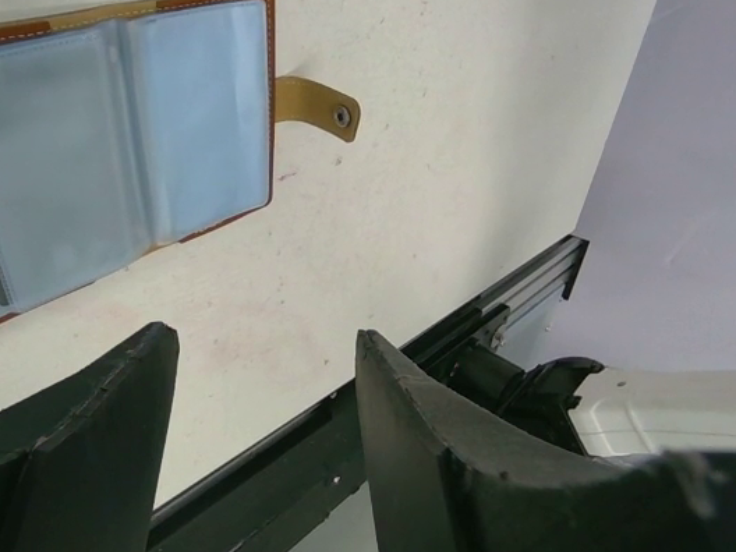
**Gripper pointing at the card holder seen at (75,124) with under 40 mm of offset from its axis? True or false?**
False.

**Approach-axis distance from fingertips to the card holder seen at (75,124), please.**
3.6 in forward.

